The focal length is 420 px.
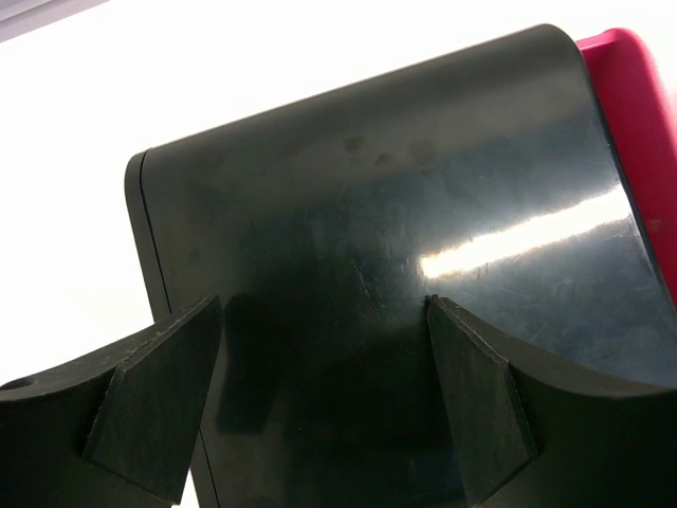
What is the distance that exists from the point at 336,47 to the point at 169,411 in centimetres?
33.6

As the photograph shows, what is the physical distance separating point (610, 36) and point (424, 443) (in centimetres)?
19.8

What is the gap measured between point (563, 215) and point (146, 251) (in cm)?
16.1

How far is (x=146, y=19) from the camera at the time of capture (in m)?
0.38

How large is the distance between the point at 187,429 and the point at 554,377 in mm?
96

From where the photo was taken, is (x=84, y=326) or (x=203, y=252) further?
(x=84, y=326)

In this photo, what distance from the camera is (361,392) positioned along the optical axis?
0.501 feet

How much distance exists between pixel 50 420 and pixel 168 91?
368 mm

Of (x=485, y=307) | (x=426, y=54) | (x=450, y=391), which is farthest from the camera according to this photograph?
(x=426, y=54)

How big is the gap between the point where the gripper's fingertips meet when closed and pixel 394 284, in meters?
0.03

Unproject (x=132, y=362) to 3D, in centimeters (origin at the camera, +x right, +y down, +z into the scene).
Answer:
(-4.5, 2.3, 8.7)

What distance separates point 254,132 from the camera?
16.9cm

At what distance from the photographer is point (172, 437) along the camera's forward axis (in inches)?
4.21

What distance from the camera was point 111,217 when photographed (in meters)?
0.36

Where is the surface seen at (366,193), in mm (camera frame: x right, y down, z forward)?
(9, -23, 159)

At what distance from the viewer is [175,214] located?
166 mm

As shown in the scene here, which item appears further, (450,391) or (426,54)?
(426,54)

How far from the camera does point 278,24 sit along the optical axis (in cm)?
36.4

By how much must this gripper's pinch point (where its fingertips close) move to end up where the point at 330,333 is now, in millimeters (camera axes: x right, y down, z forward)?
(2, 11, 6)

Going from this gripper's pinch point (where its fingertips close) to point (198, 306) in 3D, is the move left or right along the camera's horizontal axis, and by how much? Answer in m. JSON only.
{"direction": "left", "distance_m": 0.039}

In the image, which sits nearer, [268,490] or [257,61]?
[268,490]

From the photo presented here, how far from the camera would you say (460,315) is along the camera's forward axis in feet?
0.40

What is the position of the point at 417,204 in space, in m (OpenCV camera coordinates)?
(0.028, -0.019, 0.157)

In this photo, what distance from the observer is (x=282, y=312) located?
0.16m

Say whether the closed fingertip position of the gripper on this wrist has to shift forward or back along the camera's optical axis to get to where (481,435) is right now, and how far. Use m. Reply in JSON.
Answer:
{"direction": "back", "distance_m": 0.051}

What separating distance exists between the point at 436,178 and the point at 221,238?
0.09 m

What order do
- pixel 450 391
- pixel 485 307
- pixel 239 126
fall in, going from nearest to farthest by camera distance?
pixel 450 391
pixel 485 307
pixel 239 126
